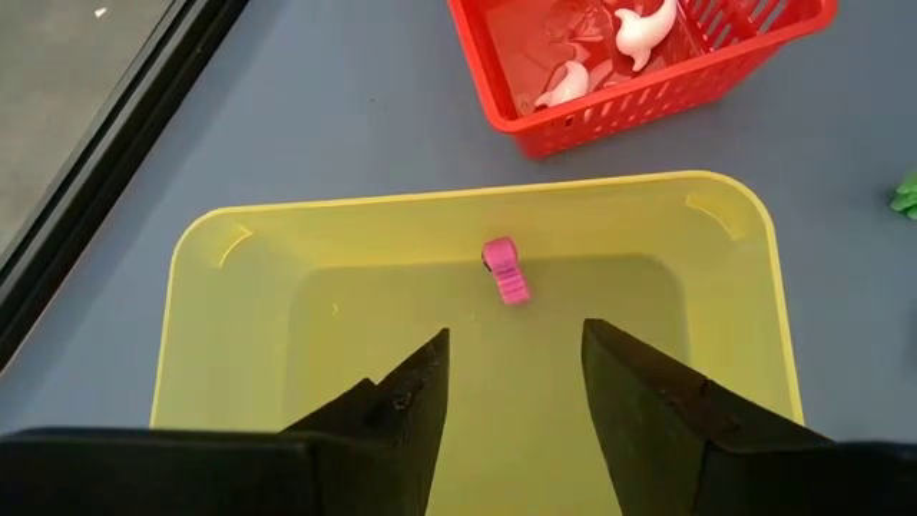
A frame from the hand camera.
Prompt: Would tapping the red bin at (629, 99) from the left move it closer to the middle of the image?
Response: no

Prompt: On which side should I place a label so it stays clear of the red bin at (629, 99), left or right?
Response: left

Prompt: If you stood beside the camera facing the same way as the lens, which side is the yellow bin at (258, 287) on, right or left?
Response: left

